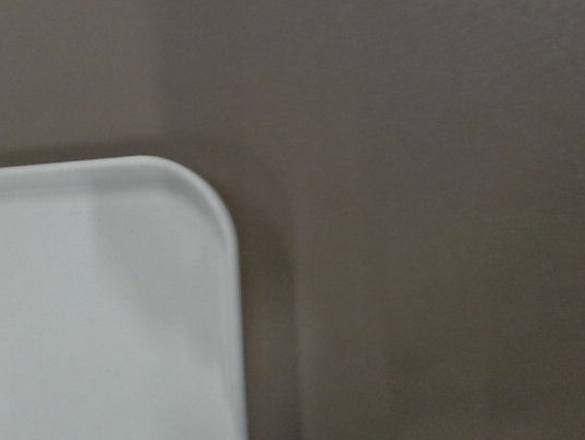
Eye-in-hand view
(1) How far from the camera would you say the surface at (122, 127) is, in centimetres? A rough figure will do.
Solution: About 19 cm.
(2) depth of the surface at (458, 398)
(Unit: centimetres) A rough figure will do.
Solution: 17 cm or so.
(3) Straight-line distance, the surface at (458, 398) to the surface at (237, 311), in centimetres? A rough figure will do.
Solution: My estimate is 8 cm.
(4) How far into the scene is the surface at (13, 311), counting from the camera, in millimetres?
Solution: Close to 211 mm.
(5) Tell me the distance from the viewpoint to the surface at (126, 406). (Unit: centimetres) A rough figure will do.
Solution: It's about 20 cm away.
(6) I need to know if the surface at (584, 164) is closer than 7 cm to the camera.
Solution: No
